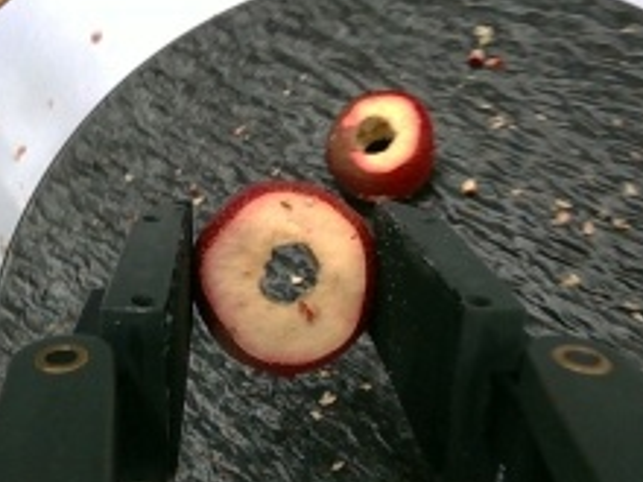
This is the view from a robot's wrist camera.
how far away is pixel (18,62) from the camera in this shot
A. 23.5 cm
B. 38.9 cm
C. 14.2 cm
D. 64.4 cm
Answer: A
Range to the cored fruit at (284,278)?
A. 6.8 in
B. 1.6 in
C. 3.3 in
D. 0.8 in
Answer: C
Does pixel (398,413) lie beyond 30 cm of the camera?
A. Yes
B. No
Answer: B
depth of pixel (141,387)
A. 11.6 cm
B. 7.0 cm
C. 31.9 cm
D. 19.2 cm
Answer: B
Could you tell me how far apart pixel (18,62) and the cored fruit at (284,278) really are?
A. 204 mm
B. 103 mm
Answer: A
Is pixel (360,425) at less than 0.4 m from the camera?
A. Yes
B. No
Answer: A
